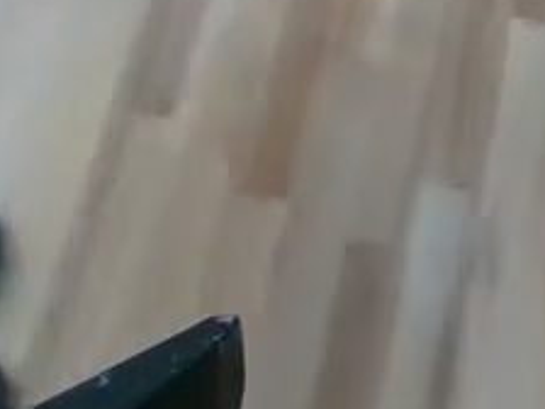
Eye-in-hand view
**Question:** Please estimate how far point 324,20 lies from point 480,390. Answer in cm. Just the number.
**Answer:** 29.4

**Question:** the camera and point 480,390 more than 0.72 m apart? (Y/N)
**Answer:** N

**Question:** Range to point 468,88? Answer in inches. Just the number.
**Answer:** 22.3

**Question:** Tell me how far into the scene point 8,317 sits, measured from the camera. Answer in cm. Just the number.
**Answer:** 38.3

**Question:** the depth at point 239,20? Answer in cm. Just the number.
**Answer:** 60.5

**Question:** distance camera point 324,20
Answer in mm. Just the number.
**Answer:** 598

